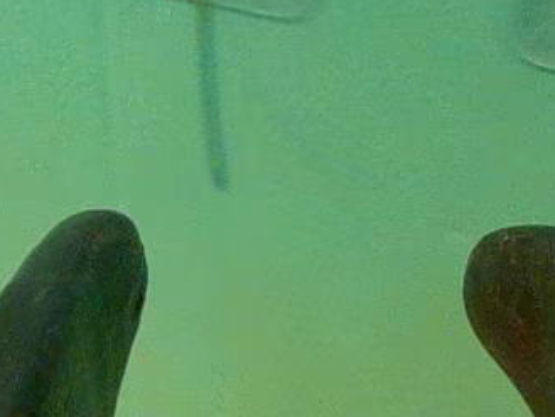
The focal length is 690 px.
> distance camera the surface at [10, 21]
[metres]
0.19
> Which is nearer to us in this shot, the surface at [37, 22] or the surface at [511, 129]?
surface at [511, 129]
> Report the depth value at the surface at [398, 227]. [metres]
0.18
> Determine the distance from the surface at [10, 21] to the surface at [511, 129]. [metres]
0.14
> Tell me how far it is between the surface at [398, 227] and the surface at [37, 22]. [metres]
0.12
> Could you estimate how far the surface at [290, 137] is from the camera? [metres]
0.18
